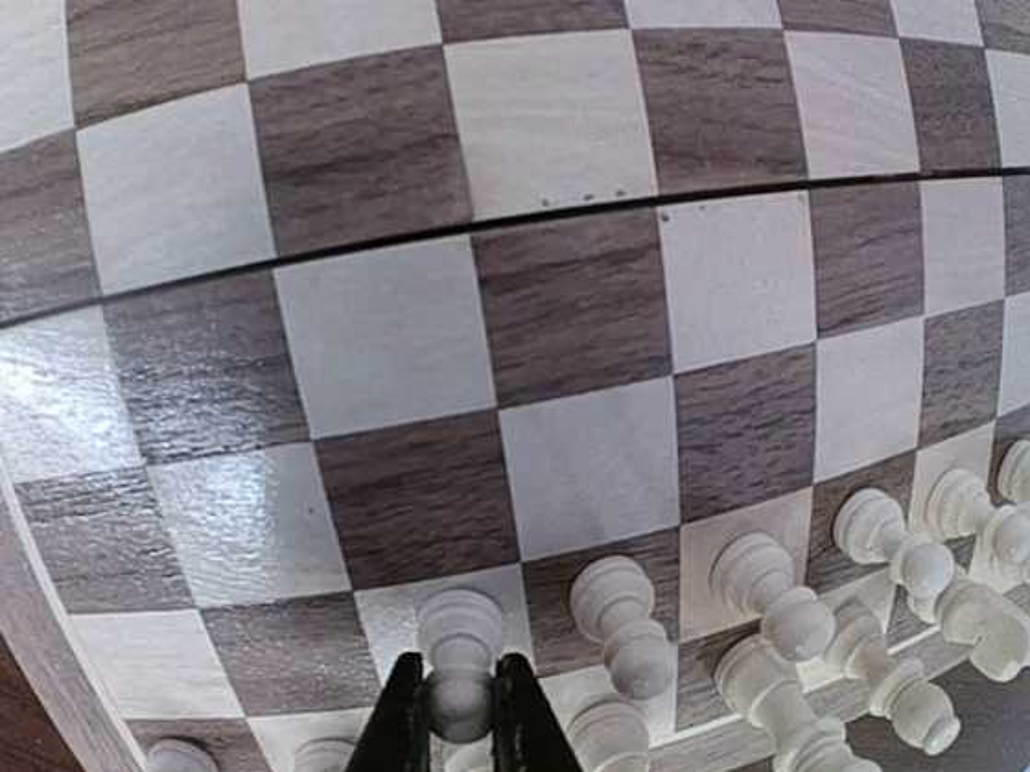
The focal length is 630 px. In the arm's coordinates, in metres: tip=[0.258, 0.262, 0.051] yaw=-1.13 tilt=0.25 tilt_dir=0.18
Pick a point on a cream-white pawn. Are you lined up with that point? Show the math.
Cream-white pawn: pixel (918, 712)
Where the gripper would land: (461, 683)
Offset right in the picture ~ 0.089 m
Offset up in the picture ~ -0.018 m
Picture right, in the arm's axes = (cos(yaw), sin(yaw)) = (cos(-1.13), sin(-1.13)) = (0.427, -0.904)
Picture up, in the arm's axes = (-sin(yaw), cos(yaw)) = (0.904, 0.427)
Move = offset right * picture right + offset up * picture up = 0.089 * (0.427, -0.904) + (-0.018) * (0.904, 0.427) = (0.022, -0.088) m
New position = tip + move = (0.258, 0.262) + (0.022, -0.088) = (0.280, 0.174) m
Length of the move = sqrt(0.022**2 + (-0.088)**2) = 0.091 m
Lined up (within 0.02 m)? 0.091 >= 0.02, so no
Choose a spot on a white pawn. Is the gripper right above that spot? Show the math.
White pawn: pixel (612, 594)
Where the gripper would land: (461, 683)
Offset right in the picture ~ 0.027 m
Offset up in the picture ~ 0.010 m
Picture right, in the arm's axes = (cos(yaw), sin(yaw)) = (cos(-1.13), sin(-1.13)) = (0.427, -0.904)
Picture up, in the arm's axes = (-sin(yaw), cos(yaw)) = (0.904, 0.427)
Move = offset right * picture right + offset up * picture up = 0.027 * (0.427, -0.904) + 0.010 * (0.904, 0.427) = (0.021, -0.020) m
New position = tip + move = (0.258, 0.262) + (0.021, -0.020) = (0.279, 0.242) m
Length of the move = sqrt(0.021**2 + (-0.020)**2) = 0.029 m
Lined up (within 0.02 m)? 0.029 >= 0.02, so no
